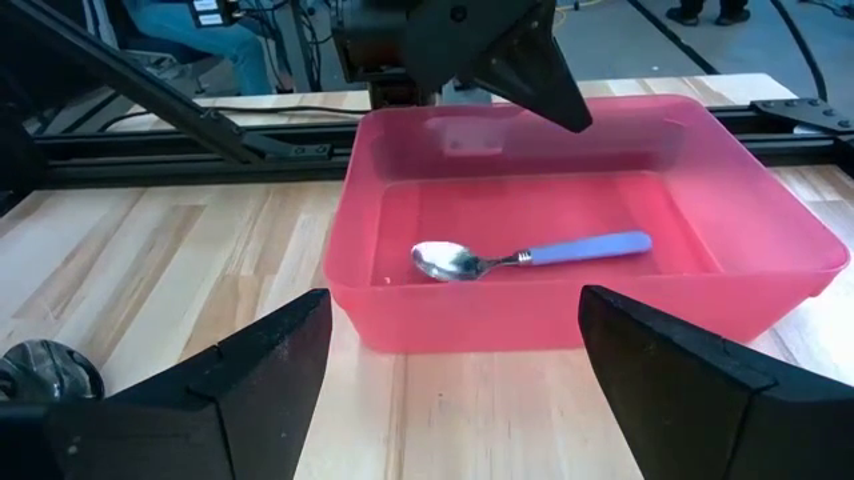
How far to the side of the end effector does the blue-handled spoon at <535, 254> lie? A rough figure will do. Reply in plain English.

Approximately 6 centimetres right.

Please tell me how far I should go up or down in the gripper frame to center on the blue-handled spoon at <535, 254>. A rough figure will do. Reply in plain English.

You'd move 6 centimetres down.

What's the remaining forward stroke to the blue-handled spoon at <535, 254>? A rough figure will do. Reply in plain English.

Close to 17 centimetres.

